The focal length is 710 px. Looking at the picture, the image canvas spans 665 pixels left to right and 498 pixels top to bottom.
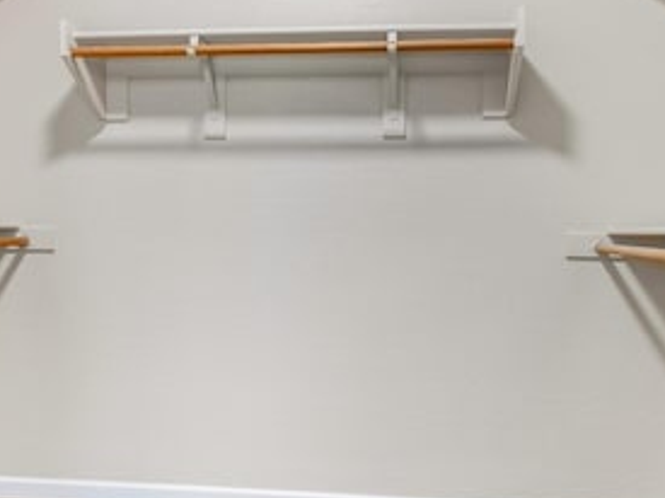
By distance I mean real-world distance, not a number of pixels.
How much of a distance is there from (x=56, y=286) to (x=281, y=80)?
1.01 metres

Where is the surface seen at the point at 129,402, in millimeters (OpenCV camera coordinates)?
(-671, 505, 2350)

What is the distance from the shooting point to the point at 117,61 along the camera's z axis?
7.49 ft

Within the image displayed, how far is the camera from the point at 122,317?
234 cm

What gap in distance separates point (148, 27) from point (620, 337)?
1.80 m

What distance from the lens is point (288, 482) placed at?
90.9 inches

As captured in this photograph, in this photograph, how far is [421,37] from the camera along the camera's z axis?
2039mm

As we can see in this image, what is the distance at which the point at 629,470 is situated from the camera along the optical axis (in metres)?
2.21

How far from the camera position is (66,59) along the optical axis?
82.9 inches

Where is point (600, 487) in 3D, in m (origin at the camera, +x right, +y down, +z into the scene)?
(0.83, 0.73, 2.22)

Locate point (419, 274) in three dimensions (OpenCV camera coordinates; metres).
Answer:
(0.27, 0.08, 2.24)

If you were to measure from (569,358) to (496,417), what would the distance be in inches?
11.3

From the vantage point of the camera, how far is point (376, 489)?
2.28 m

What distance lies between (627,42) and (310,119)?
1.00m

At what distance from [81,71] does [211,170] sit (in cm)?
50

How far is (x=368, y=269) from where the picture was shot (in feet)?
7.40

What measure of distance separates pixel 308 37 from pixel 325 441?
1.27 meters

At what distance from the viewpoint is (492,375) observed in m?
2.23
